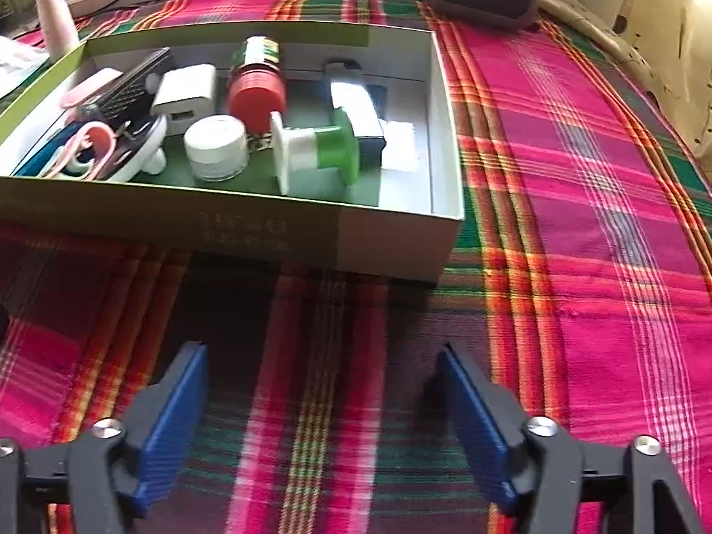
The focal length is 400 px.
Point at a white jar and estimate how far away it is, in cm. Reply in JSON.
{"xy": [216, 148], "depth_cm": 15.7}
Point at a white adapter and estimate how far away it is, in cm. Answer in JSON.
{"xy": [186, 97], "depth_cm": 18.0}
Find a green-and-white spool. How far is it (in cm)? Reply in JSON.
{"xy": [317, 151], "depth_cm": 14.9}
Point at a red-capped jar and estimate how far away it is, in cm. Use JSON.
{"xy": [257, 87], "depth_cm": 16.8}
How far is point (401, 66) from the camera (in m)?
0.22
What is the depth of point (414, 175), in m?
0.17
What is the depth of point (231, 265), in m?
0.14
